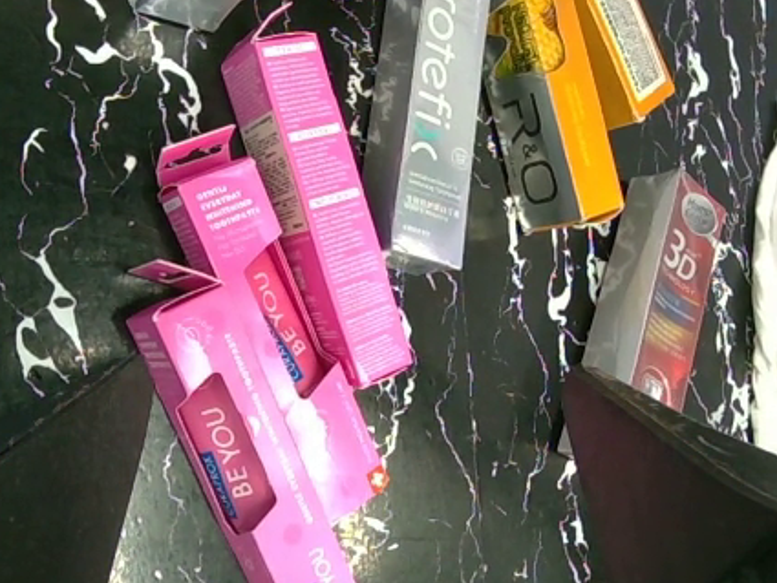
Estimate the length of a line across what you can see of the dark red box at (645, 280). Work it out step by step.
Actual size ≈ 6.7 cm
Edges: (606, 272), (706, 294)
Apparent size = √((706 - 606)² + (294 - 272)²) = 102 px
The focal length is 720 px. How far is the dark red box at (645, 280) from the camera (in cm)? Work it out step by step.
Distance from the camera = focal length × actual size / apparent size = 720 × 6.7 / 102 = 47.3 cm
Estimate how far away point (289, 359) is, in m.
0.31
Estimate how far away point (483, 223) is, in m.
0.41
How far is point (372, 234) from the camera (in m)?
0.33
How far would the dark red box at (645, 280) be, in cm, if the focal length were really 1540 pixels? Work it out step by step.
Distance from the camera = focal length × actual size / apparent size = 1540 × 6.7 / 102 = 101.2 cm
